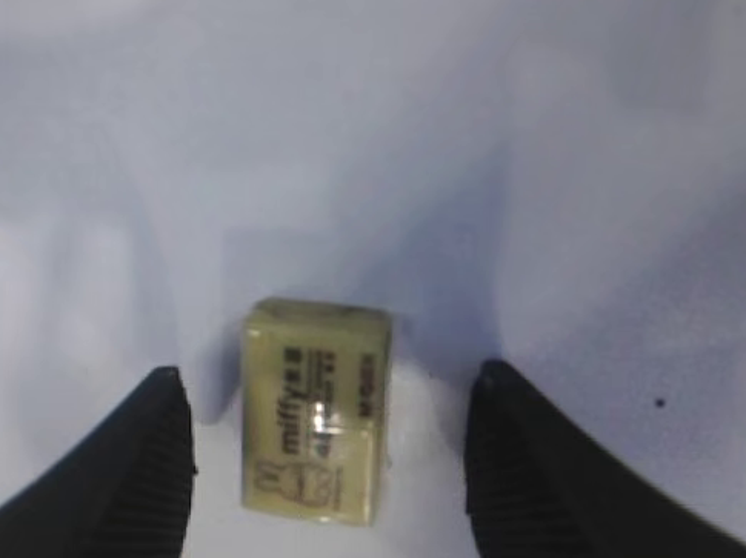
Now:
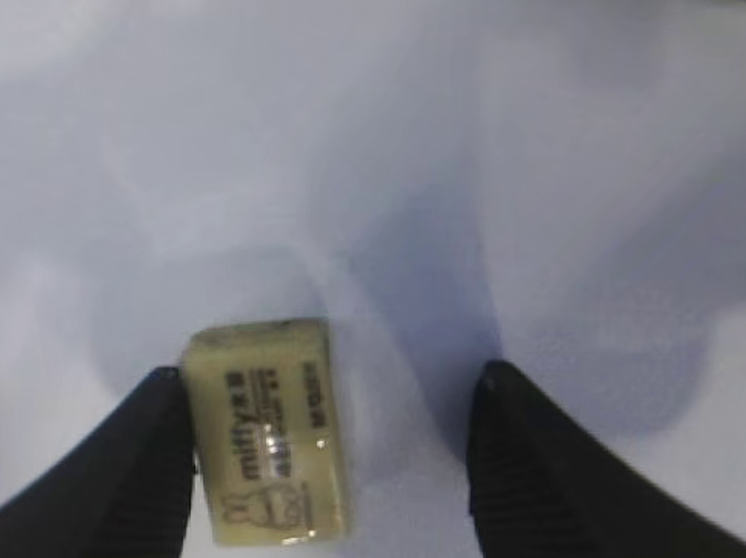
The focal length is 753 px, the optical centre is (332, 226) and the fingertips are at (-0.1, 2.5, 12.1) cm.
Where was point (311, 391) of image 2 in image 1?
[365, 381]
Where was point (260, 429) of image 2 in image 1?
[307, 407]
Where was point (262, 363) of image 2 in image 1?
[322, 345]
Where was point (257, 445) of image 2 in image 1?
[302, 421]
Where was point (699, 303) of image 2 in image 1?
out of view
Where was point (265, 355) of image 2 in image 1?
[326, 338]
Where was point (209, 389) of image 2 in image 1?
[265, 360]
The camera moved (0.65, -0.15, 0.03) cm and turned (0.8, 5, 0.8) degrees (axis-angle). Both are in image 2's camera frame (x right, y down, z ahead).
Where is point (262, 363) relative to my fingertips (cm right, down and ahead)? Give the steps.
Match in image 1: (322, 345)
Lens distortion: small
Corrected for the turn = (322, 345) rotated by (-0.8, -5, -0.8) degrees = (258, 357)
Parallax in y = 357 - 363 = -6 px, too small to triangulate
Depth by eye: about 11.2 cm
Right of the camera = (x - centre x) * depth / focal length = (262 - 332) * 11.2 / 753 = -1.0 cm
Down from the camera = (y - centre y) * depth / focal length = (363 - 226) * 11.2 / 753 = 2.0 cm
Offset = (right, down, depth) - fingertips = (-1.0, 2.0, 11.2) - (-0.1, 2.5, 12.1) = (-0.9, -0.5, -0.9) cm
Between the fingers? yes
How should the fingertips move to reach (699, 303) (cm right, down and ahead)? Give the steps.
Match in image 1: out of view, so can't triangulate
Depth by eye: about 11.5 cm
Right of the camera = (x - centre x) * depth / focal length = (699 - 332) * 11.5 / 753 = 5.6 cm
Down from the camera = (y - centre y) * depth / focal length = (303 - 226) * 11.5 / 753 = 1.2 cm
Offset = (right, down, depth) - fingertips = (5.6, 1.2, 11.5) - (-0.1, 2.5, 12.1) = (5.7, -1.3, -0.6) cm
Between the fingers? no
